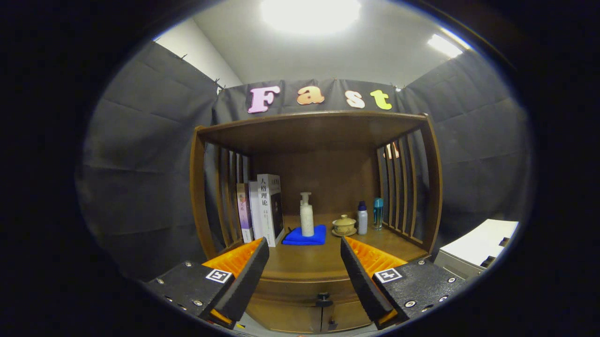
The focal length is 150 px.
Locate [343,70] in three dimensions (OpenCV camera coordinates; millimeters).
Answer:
(601, -1797, 1741)

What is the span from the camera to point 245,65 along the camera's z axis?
5.413ft

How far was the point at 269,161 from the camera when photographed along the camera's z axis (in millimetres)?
619

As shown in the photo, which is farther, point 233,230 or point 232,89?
point 232,89

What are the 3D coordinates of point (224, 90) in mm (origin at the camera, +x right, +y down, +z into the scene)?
(-742, -907, 1089)

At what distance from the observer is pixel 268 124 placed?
290 mm

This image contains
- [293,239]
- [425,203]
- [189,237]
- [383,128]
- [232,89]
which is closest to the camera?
[383,128]

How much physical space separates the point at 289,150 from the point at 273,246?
385 mm

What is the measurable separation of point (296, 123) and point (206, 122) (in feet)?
3.490

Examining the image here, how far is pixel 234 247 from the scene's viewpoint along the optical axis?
1.280 feet

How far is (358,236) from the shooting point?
0.479m

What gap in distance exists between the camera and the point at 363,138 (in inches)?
16.54

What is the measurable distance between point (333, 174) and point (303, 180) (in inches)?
4.74

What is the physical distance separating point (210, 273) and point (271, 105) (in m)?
1.263

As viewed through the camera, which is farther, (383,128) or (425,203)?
(425,203)

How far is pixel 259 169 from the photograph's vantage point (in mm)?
619

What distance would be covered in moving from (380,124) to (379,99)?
1.190 meters

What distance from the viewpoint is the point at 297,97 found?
110.7 cm

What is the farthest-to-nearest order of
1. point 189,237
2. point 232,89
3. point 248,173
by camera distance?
point 232,89 → point 189,237 → point 248,173

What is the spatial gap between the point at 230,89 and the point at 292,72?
1.326 m

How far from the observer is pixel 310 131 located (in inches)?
13.91

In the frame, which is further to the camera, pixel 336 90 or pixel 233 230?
pixel 336 90

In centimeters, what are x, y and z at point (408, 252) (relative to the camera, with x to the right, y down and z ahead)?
(27.6, 23.9, 28.4)
